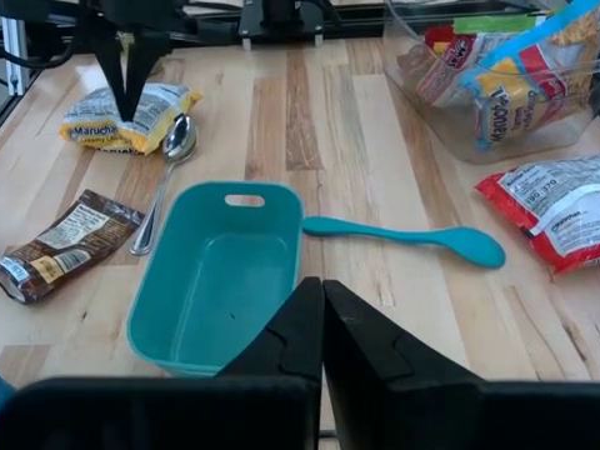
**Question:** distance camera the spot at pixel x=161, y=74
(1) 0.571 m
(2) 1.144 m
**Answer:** 1

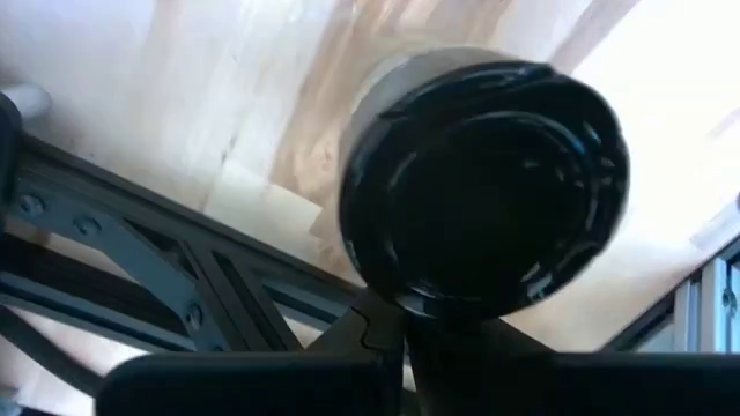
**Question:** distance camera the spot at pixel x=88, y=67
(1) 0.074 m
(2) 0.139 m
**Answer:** 2

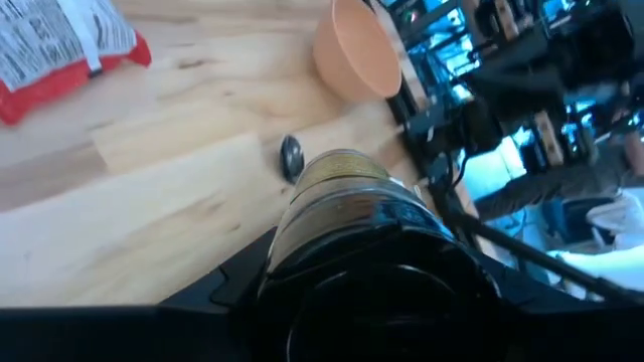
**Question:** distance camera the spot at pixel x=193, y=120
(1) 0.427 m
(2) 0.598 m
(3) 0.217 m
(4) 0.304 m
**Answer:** 4

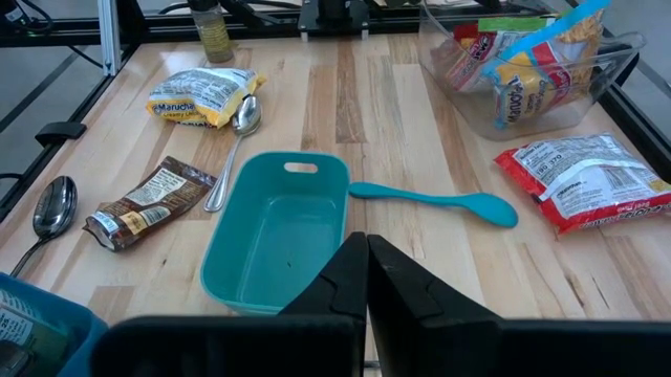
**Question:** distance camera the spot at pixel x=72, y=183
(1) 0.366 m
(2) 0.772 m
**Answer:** 1

